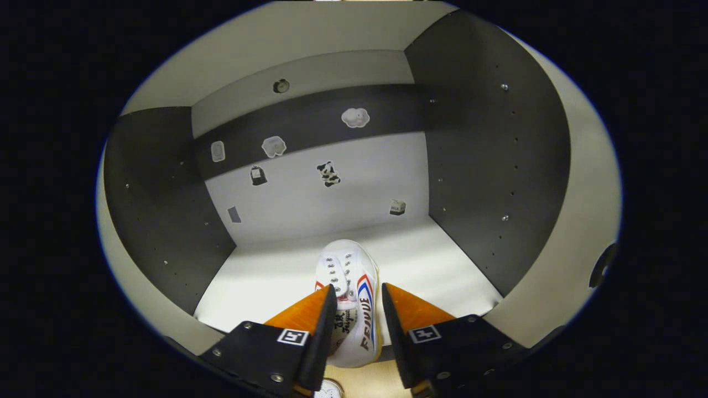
Camera distance of the spot at pixel (478, 307) (inches)? Roughly is fine.
Answer:
about 6 inches
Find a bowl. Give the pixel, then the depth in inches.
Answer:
not in frame
Say how much deeper the spot at pixel (395, 132) sits than the spot at pixel (482, 167). In inches, please. Roughly is fine.
Answer:
about 5 inches
Can you see the white shelf? Return a boolean.
Answer:
true
